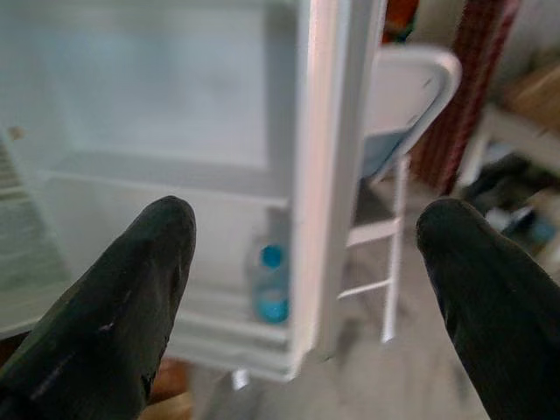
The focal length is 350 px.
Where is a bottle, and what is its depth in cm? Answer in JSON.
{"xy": [275, 293], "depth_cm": 47.4}
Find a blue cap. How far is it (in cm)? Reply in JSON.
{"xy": [271, 254], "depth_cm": 46.9}
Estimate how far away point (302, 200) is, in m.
0.347
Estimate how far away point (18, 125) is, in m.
0.401
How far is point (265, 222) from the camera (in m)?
0.472
